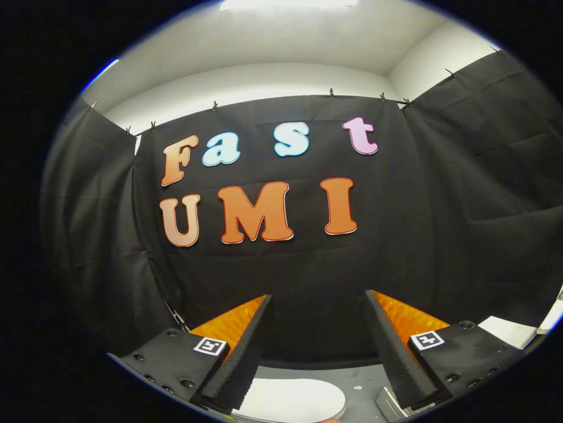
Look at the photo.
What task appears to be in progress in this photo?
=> Unclear; the open gripper holds nothing.
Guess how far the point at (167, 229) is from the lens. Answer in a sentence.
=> The distance between the lens and the point at (167, 229) is 104.3 centimeters.
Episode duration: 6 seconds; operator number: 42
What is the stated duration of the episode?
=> 6 seconds
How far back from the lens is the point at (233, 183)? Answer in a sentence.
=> Looking through the camera, the point at (233, 183) is about 99.9 centimeters away.
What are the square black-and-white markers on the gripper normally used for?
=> They are normally used to help a camera track the position of the parts to which they are attached.
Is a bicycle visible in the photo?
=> No, there is none.
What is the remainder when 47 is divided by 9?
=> The remainder is 2.
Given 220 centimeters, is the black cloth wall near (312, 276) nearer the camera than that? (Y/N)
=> Y
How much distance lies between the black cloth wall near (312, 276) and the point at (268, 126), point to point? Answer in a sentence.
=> A string stretched from the black cloth wall near (312, 276) to the point at (268, 126) would measure 99.2 centimeters.
